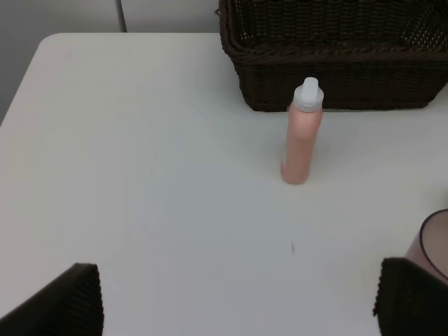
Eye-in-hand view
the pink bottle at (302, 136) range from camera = 41.1 cm
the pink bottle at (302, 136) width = 2.9 cm
